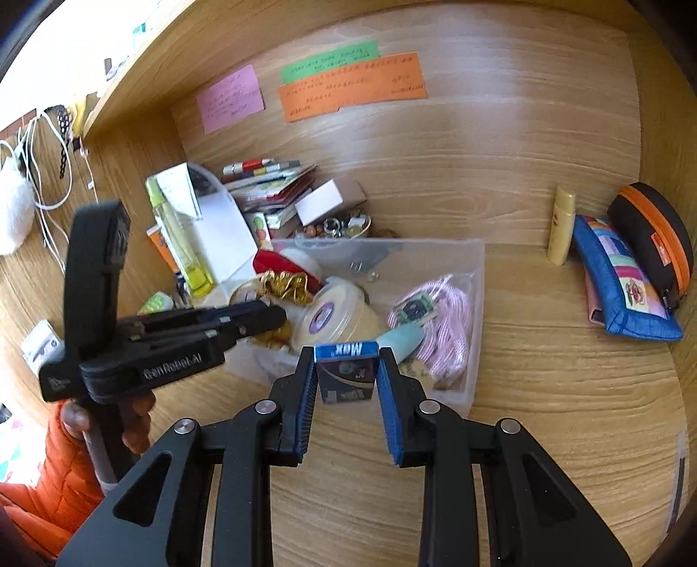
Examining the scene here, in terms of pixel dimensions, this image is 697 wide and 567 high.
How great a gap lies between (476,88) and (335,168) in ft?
0.765

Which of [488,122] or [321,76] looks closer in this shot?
[488,122]

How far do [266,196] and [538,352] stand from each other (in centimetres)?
34.5

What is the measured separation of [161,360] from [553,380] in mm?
280

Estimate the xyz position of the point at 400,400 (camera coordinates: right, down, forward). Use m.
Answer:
(0.018, 0.036, 0.082)

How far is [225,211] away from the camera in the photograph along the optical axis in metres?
0.328

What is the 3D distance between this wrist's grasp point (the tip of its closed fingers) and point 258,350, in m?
0.084

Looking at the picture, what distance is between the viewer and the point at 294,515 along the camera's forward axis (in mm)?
141

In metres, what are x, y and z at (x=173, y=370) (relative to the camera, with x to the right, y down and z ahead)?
(-0.083, 0.039, 0.107)

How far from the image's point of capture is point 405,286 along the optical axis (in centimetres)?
29.3

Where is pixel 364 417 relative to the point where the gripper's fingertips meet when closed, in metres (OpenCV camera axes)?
(0.015, 0.066, 0.071)

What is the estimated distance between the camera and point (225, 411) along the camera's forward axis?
0.229 metres

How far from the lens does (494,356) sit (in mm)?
213

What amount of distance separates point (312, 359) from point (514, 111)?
34.9cm

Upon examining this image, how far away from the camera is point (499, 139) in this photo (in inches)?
10.10

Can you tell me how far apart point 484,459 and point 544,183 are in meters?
0.354

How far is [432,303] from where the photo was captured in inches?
8.90

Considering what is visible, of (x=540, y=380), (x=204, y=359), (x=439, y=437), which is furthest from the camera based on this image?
(x=540, y=380)

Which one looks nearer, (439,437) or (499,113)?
(439,437)

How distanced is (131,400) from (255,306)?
4.49 inches

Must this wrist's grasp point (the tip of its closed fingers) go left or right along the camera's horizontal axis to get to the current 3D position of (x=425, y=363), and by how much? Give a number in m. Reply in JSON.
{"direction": "right", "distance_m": 0.057}

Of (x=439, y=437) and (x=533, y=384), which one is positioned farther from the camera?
(x=533, y=384)

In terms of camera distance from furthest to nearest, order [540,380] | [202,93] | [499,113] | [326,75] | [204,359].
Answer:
[202,93] → [326,75] → [499,113] → [540,380] → [204,359]

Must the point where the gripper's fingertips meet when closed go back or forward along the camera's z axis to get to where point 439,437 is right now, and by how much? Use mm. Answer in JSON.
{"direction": "back", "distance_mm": 67}

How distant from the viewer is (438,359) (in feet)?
0.600

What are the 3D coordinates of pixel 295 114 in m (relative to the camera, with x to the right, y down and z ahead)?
(-0.073, -0.259, 0.333)

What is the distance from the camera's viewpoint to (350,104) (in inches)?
11.80
